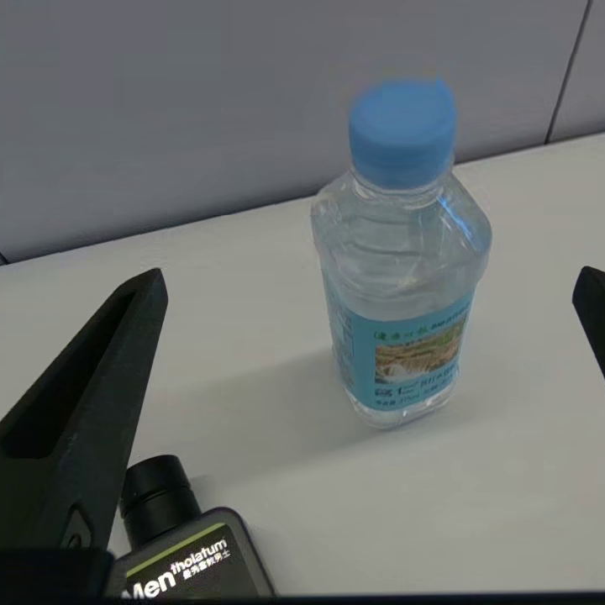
Would the bottle located at (397, 217) fit inside a box that only just holds the blue cap located at (401, 128)?

no

Suppose the planner flips the frame vertically. Which side, right or left, holds the blue cap located at (401, 128)?

right

